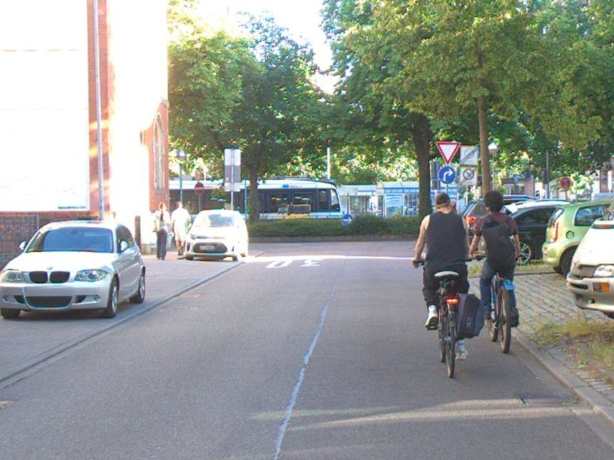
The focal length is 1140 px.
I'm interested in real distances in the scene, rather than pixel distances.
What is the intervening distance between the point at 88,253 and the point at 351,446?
11.3 m

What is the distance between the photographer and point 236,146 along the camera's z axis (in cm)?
5497

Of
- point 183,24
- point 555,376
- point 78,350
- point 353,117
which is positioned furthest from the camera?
point 353,117

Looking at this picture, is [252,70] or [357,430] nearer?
[357,430]

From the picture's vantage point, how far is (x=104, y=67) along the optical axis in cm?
3487

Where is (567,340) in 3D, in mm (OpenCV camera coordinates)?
(3039, 1236, 13176)

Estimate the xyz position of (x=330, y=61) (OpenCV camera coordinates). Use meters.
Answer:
(1.19, -8.07, 57.38)

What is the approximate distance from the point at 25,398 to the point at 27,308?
6912 mm

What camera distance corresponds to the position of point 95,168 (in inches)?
1375

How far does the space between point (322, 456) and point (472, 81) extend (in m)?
17.1

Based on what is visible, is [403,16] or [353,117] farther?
[353,117]

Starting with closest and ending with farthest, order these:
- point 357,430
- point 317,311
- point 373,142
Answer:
1. point 357,430
2. point 317,311
3. point 373,142

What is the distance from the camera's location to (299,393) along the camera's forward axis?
10030 mm

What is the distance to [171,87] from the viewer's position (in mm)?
47213

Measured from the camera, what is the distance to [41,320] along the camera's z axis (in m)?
17.6

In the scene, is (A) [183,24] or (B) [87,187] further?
(A) [183,24]

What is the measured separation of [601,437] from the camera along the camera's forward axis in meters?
7.98

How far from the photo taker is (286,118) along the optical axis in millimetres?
56580

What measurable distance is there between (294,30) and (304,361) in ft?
158

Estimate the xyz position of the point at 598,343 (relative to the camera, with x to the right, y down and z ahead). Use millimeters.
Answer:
(3034, 1135, 11759)

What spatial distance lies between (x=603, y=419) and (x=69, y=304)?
10.4m

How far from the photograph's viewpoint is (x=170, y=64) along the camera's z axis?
47448 mm

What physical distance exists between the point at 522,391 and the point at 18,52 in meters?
27.8
